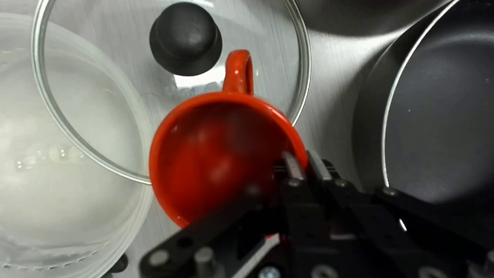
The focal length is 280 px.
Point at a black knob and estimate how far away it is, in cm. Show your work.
Pixel: (187, 38)
Edge pixels: (154, 58), (215, 22)
Apparent size = √((215 − 154)² + (58 − 22)²) = 71 px
True size ≈ 6.0 cm
Depth = focal length × true size / apparent size = 280 × 6.0 / 71 = 23.7 cm
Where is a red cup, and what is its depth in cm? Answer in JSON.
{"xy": [208, 154], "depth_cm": 20.9}
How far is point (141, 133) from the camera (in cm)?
30.1
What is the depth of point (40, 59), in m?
0.24
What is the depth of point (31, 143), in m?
0.32
